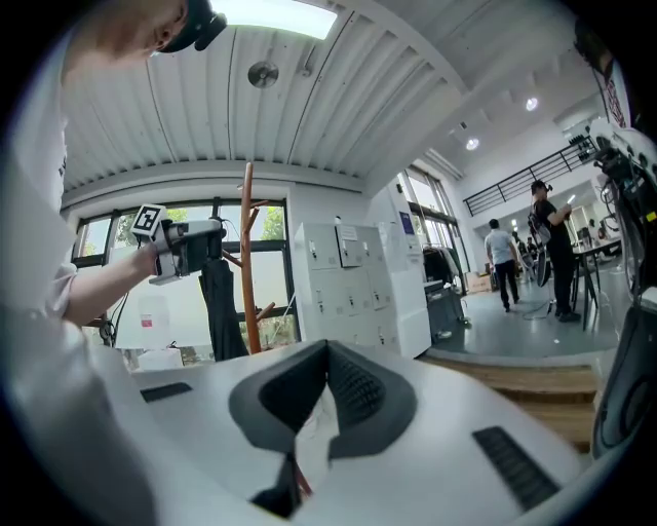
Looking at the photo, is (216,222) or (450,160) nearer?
(216,222)

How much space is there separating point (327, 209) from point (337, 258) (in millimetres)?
956

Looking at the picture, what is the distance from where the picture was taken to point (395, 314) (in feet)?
5.193

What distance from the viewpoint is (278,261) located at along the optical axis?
6.394ft

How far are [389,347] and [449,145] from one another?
254.08 inches

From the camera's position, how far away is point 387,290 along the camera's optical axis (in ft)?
5.246

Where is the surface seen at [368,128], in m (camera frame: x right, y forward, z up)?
(0.444, 1.458, 1.576)

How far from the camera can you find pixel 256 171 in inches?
64.22

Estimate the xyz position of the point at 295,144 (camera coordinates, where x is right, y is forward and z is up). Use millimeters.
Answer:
(-411, 1540, 1398)

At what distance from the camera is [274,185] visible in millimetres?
1796

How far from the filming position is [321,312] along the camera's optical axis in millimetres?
1259

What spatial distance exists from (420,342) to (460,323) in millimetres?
1206

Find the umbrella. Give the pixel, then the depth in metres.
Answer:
(217,308), 0.245 metres

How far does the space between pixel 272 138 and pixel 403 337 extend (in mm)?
2644

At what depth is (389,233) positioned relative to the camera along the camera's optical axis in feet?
6.775

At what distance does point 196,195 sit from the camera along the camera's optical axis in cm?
154.3

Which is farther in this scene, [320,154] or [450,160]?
[450,160]

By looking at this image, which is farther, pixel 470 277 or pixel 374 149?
pixel 470 277
